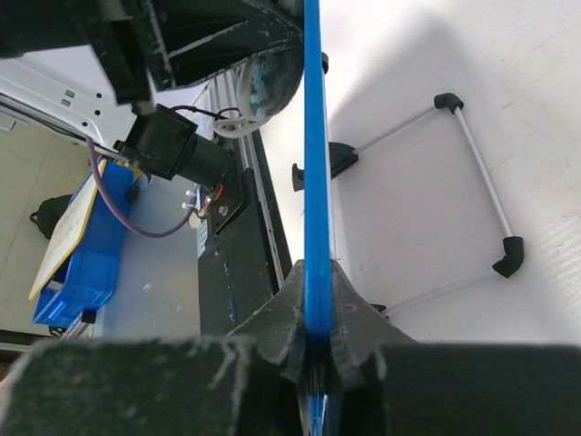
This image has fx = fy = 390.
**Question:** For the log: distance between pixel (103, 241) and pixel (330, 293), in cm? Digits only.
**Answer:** 80

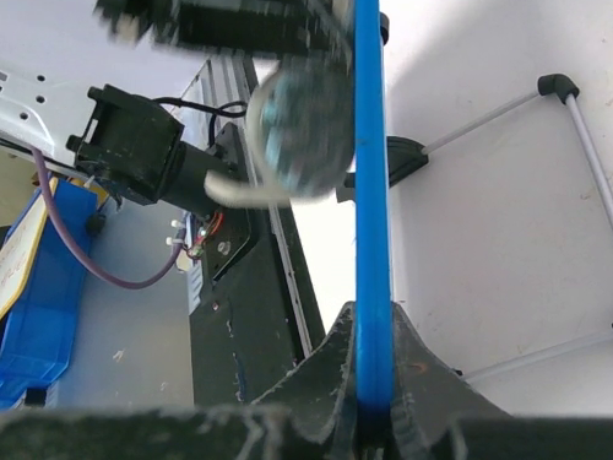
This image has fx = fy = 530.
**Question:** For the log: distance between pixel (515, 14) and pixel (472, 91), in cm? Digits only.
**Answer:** 6

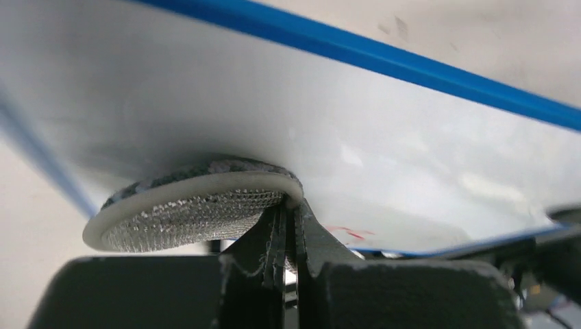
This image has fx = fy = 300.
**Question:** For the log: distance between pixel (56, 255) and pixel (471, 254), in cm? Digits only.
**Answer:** 41

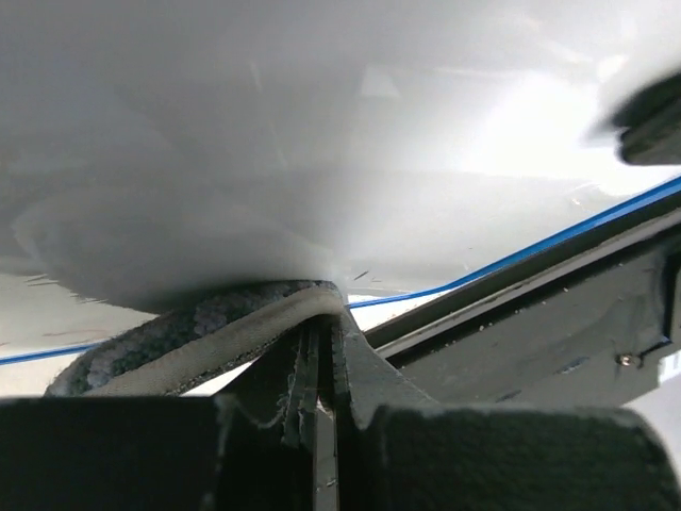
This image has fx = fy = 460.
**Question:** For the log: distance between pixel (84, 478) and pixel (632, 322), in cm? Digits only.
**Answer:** 31

